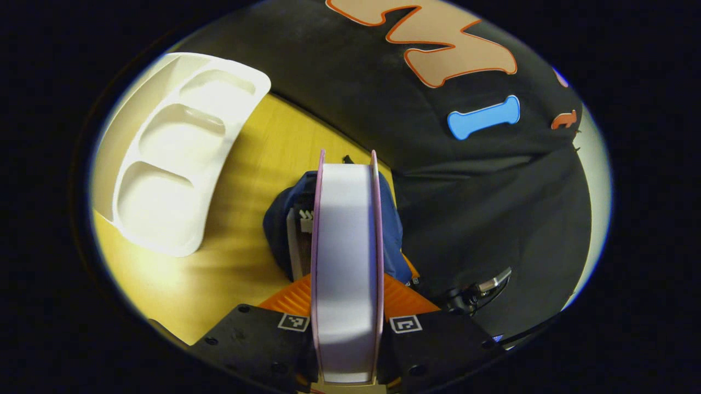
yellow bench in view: True.
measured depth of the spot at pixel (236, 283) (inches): 9.0
